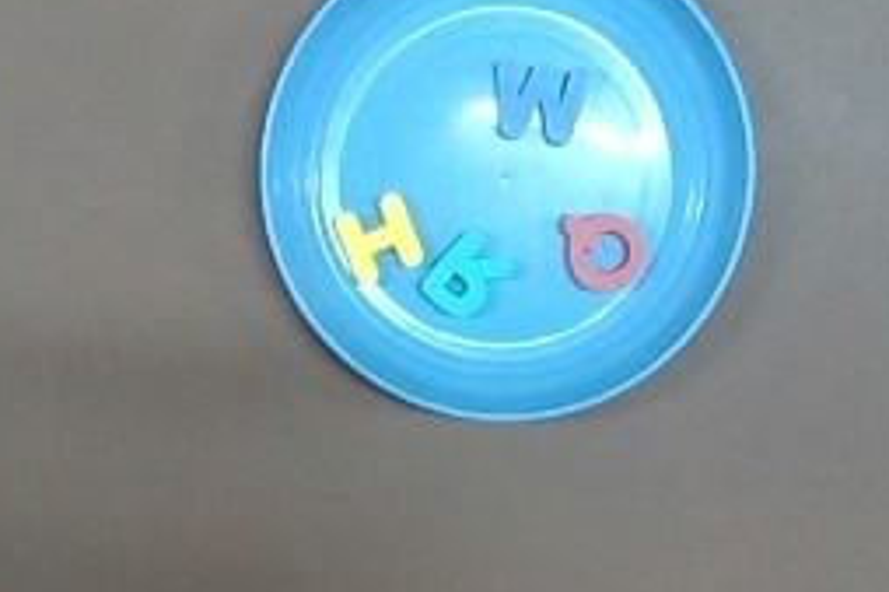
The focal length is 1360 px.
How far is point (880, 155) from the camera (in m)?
0.56
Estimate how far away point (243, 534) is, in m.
0.60
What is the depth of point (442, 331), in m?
0.57
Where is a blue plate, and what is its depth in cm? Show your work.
Location: (512, 141)
Edge pixels: (264, 169), (754, 169)
Apparent span = 754 - 264 = 490 px
Real span: about 19.7 cm
Distance = focal length * real span / apparent span = 1360 * 19.7 / 490 = 54.7 cm
